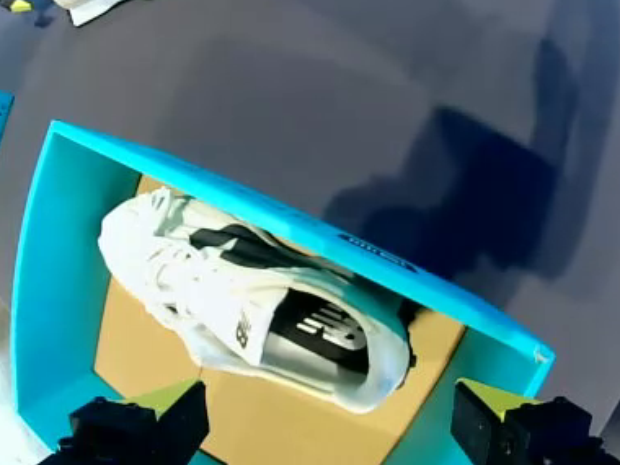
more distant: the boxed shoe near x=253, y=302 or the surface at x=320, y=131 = the surface at x=320, y=131
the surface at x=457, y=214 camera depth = 11 inches
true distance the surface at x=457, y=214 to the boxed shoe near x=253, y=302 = 7 inches
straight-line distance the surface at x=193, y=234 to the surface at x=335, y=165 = 5 inches
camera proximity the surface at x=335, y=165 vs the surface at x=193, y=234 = the surface at x=193, y=234
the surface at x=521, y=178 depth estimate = 11 inches
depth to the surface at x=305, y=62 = 12 inches
